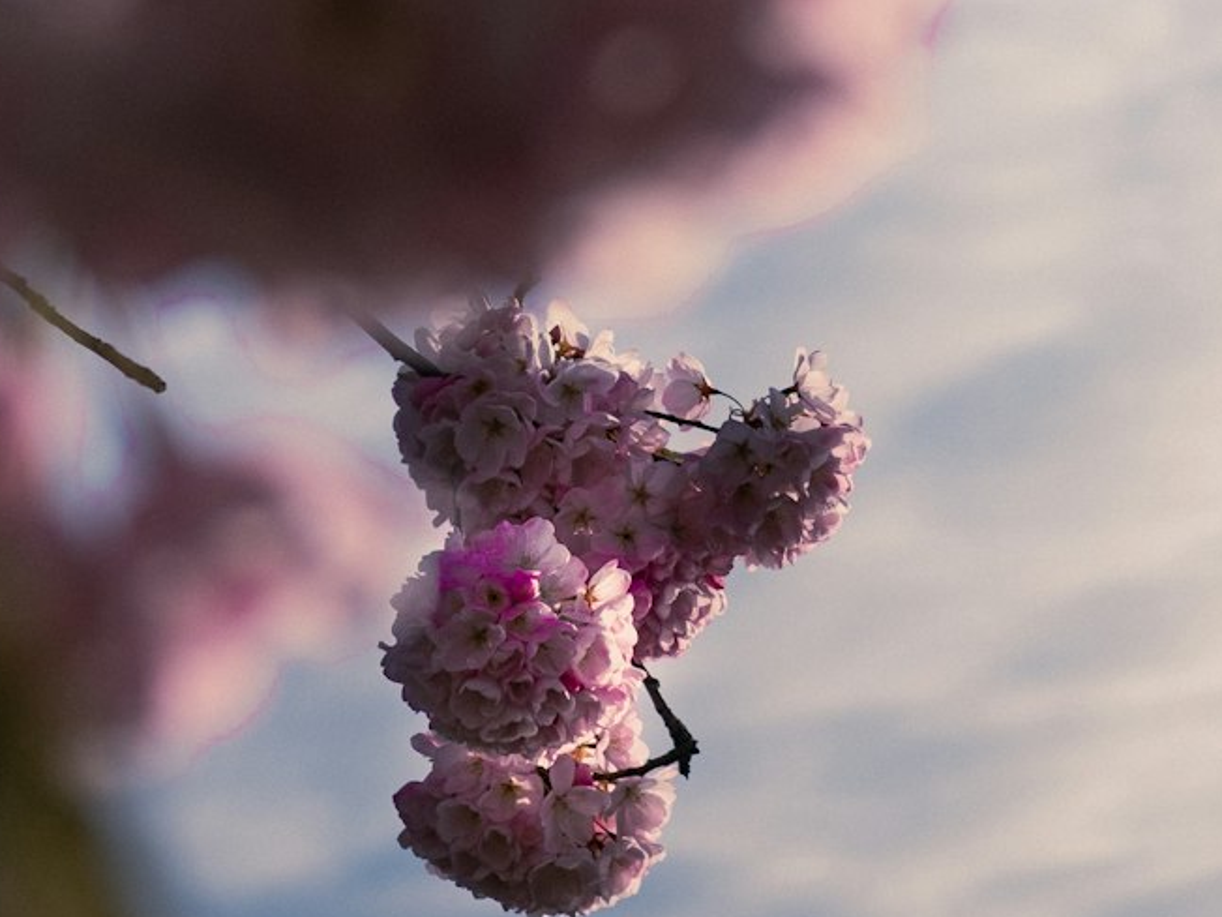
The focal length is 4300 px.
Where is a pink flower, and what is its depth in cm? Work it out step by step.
Pixel: (538, 822)
Edge pixels: (402, 818), (664, 826)
Apparent size = √((664 - 402)² + (826 - 818)²) = 262 px
Actual size ≈ 8.7 cm
Depth = focal length · actual size / apparent size = 4300 · 8.7 / 262 = 142.8 cm
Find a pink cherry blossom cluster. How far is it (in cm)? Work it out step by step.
Pixel: (580, 584)
Edge pixels: (486, 897), (641, 360)
Apparent size = √((641 - 486)² + (897 - 360)²) = 559 px
Actual size ≈ 18.6 cm
Depth = focal length · actual size / apparent size = 4300 · 18.6 / 559 = 143.1 cm
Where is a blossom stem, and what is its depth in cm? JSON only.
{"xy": [79, 332], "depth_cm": 126.3}
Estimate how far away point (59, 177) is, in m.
1.189
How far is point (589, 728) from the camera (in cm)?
142.6
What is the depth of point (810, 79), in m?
1.207
